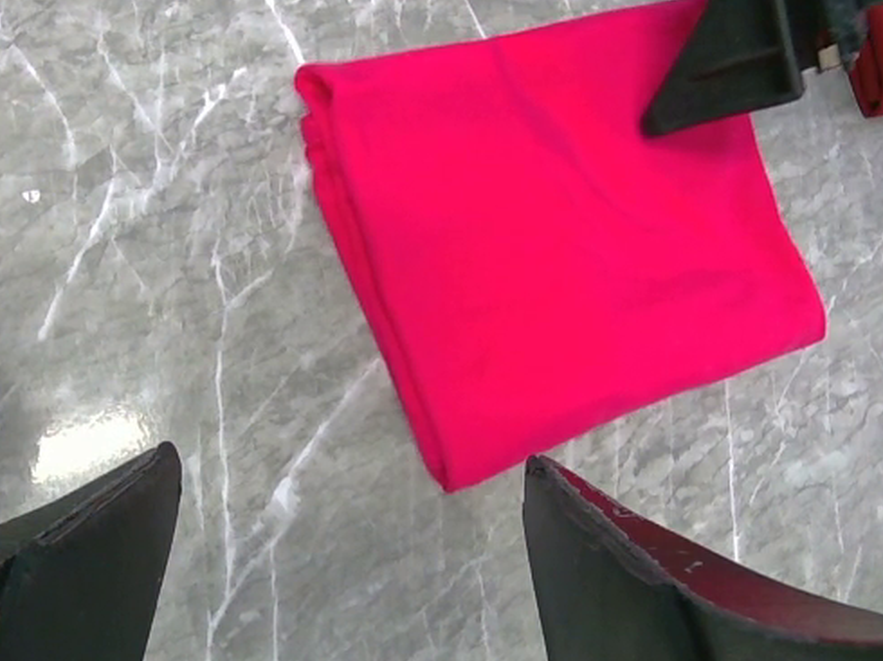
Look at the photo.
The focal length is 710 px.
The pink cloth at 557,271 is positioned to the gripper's right.
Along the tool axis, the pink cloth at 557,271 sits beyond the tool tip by 7.8 in.
